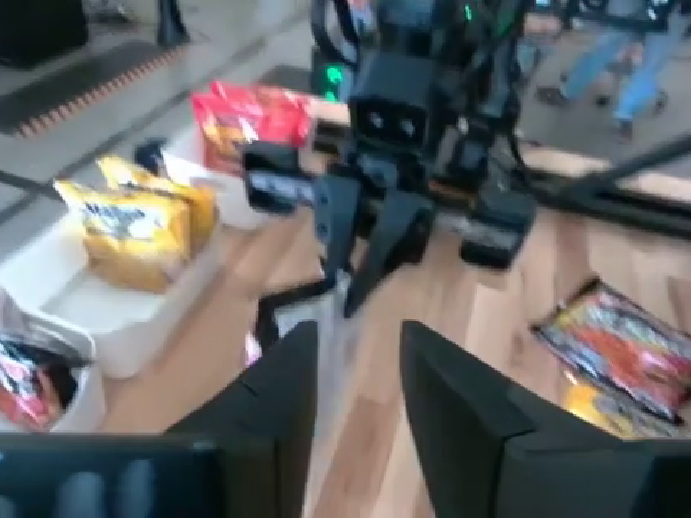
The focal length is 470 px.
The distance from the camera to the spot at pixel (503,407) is 67 mm.
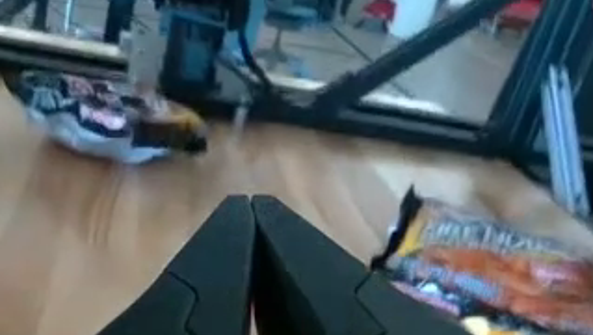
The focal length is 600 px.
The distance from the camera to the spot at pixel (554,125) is 646 mm.
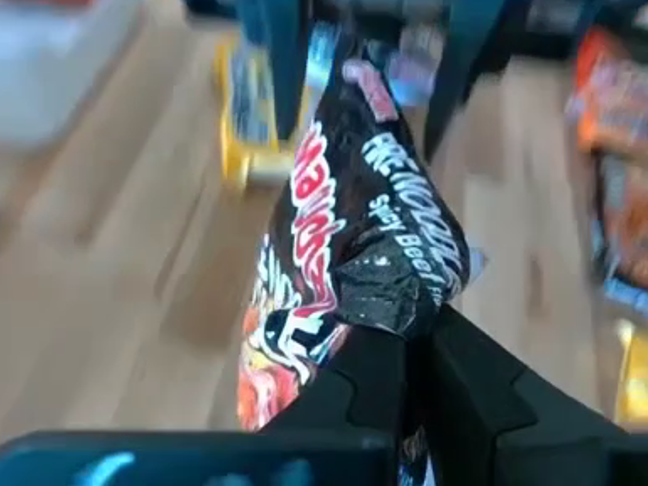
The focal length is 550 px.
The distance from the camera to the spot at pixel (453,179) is 398 mm.
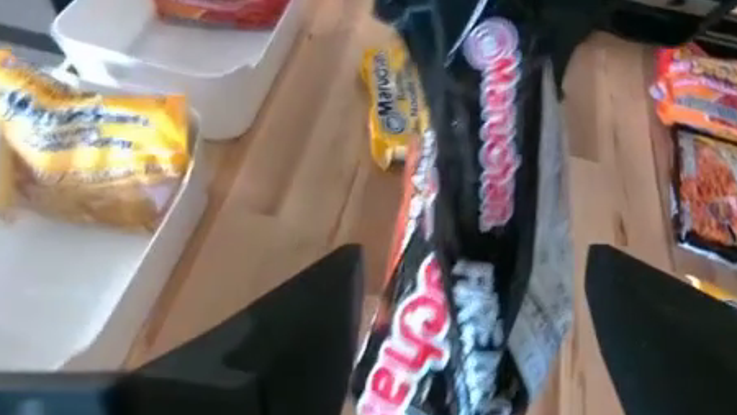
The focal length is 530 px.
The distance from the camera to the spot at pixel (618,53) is 548 mm.
